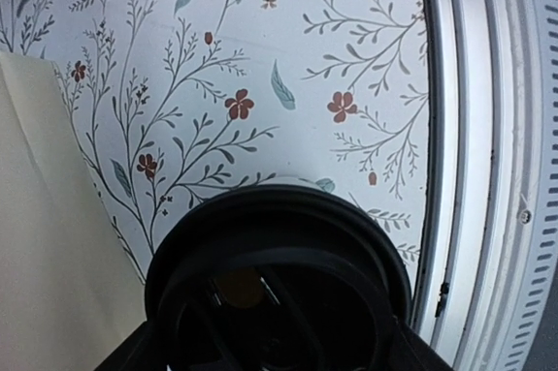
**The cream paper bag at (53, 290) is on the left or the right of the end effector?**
left

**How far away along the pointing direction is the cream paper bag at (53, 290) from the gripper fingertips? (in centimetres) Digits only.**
3.6

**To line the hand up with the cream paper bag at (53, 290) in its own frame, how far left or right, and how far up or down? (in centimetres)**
11.3 to the left, then 2.7 down

